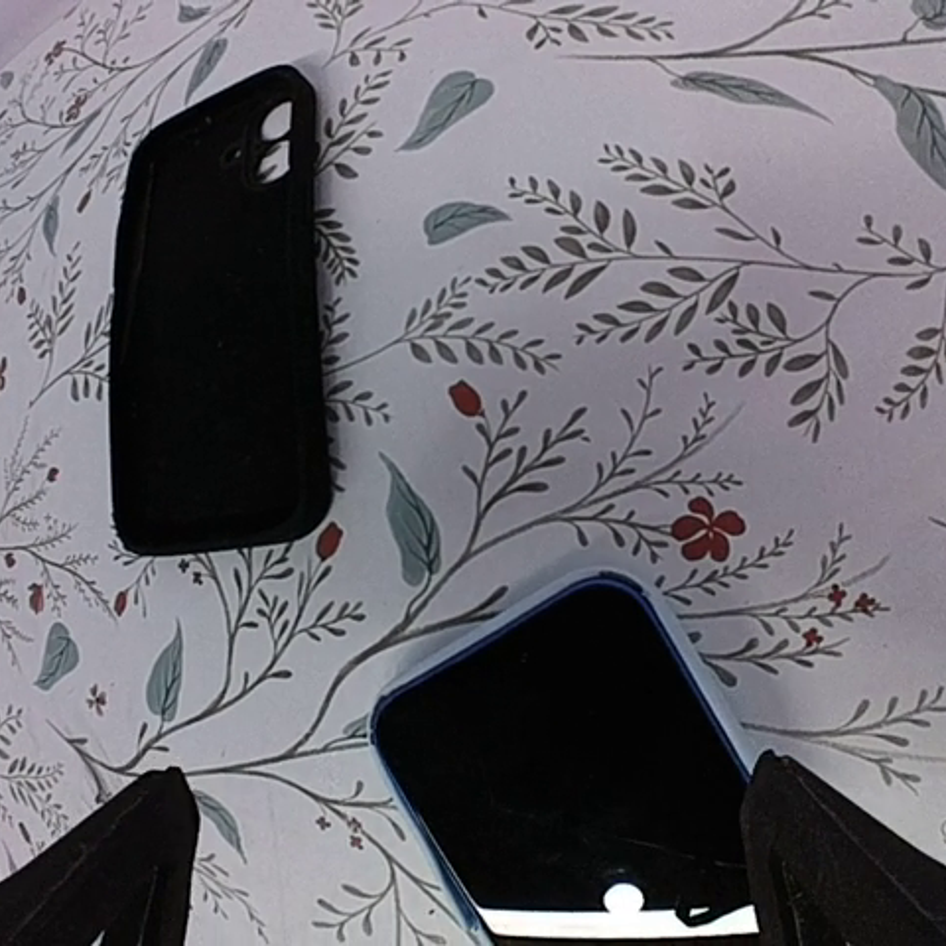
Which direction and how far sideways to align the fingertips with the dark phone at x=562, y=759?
right by 2.0 cm
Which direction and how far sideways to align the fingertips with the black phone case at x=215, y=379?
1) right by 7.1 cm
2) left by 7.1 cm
2
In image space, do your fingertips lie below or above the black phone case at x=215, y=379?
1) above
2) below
2
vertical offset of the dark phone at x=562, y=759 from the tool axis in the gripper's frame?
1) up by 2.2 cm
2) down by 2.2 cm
2
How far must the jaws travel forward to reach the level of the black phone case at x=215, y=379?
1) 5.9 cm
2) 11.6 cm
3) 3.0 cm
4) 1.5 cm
2
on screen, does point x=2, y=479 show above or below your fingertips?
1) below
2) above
2
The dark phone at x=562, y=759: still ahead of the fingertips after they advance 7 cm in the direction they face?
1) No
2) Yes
1
